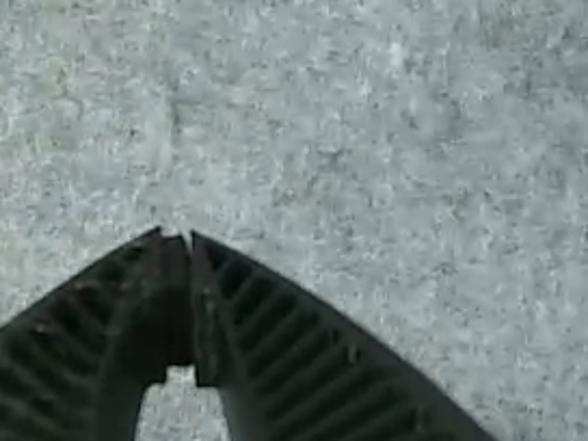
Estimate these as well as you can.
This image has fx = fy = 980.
Of the pair pixel [331, 126] and pixel [286, 394], the one farther out is pixel [331, 126].
From the viewpoint of this photo, pixel [228, 228] is 243 millimeters away.
Compared with pixel [338, 359], pixel [3, 195] is farther from the lens by 132 millimeters.
The 3D distance between pixel [331, 126] and pixel [286, 394] comes to 141 millimeters.
Pixel [338, 359] and pixel [167, 439] sit about 151 millimeters from each other.
Pixel [230, 55] has a depth from the camera of 237 millimeters.
Pixel [167, 439] has a depth from the camera of 251 millimeters.
